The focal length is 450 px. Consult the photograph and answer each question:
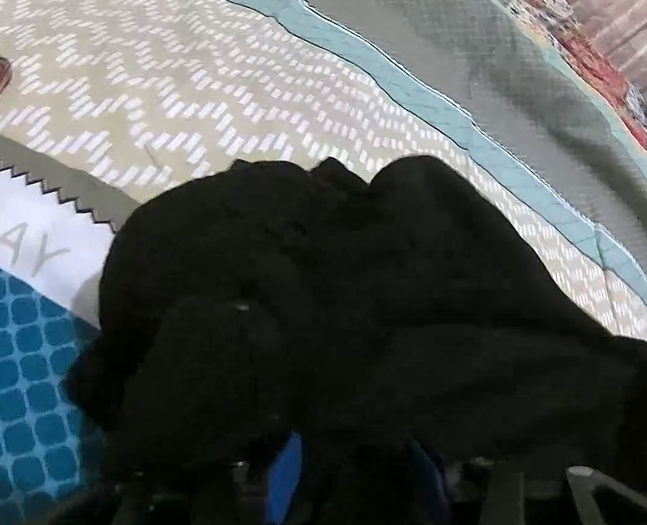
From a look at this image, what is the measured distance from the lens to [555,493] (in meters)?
0.074

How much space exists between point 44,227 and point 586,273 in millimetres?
484

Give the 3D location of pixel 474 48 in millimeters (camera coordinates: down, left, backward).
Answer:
(-302, -196, -548)

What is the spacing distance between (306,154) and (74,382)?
0.624ft

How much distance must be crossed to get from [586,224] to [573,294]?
175mm

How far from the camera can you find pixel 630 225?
0.611m

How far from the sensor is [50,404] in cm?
12.2

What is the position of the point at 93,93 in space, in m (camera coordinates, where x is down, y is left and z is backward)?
(-0.096, 0.125, -0.213)

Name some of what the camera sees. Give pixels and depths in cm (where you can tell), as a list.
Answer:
- black pants [347,296]
- bed quilt [165,78]: 24.7 cm

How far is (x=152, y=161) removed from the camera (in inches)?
8.05

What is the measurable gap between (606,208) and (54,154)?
672mm

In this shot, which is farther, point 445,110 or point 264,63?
point 445,110

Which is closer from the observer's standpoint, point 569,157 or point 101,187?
point 101,187

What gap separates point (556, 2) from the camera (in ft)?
2.694

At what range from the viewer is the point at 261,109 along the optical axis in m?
0.274

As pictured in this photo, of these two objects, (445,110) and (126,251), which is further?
(445,110)

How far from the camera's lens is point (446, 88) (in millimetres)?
492

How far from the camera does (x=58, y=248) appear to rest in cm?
15.6
